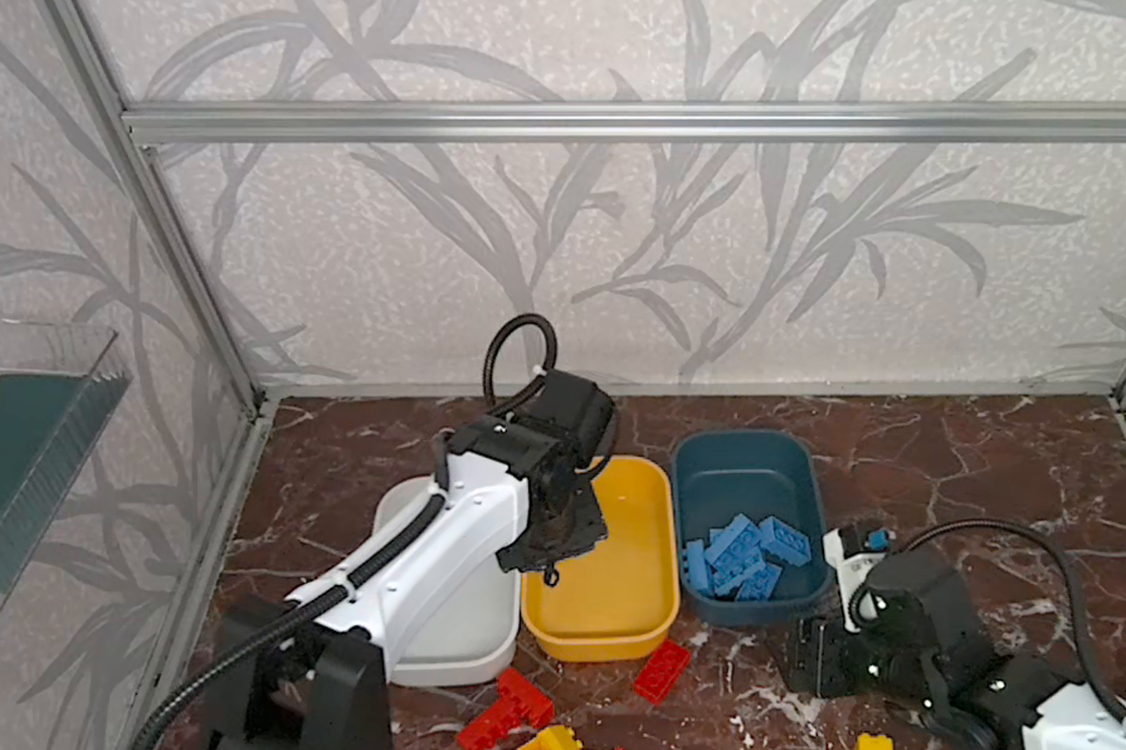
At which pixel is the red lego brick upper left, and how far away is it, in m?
(520, 704), 0.919 m
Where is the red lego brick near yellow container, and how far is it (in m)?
(671, 660), 0.961 m
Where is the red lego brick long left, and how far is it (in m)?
(483, 734), 0.903 m
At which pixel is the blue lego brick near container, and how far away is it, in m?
(774, 535), 1.016 m
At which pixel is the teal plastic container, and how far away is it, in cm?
(721, 476), 113.2 cm
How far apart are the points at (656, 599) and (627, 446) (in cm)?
23.5
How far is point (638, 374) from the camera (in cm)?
125.6
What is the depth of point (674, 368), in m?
1.25
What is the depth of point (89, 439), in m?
0.75
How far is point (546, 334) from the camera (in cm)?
77.9
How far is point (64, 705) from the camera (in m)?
0.90
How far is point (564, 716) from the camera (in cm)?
94.3
